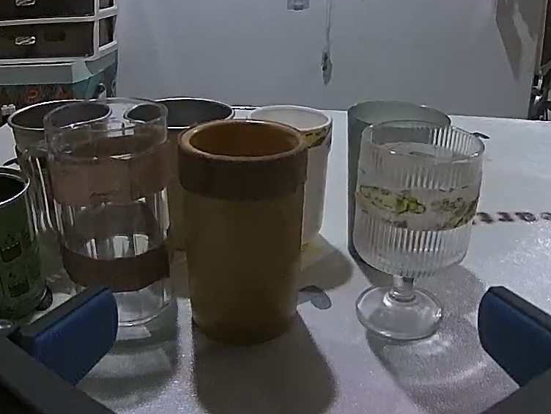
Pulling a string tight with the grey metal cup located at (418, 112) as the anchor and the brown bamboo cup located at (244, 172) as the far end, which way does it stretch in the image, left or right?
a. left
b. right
a
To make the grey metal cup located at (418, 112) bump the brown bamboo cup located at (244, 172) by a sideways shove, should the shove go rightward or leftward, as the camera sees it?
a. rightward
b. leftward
b
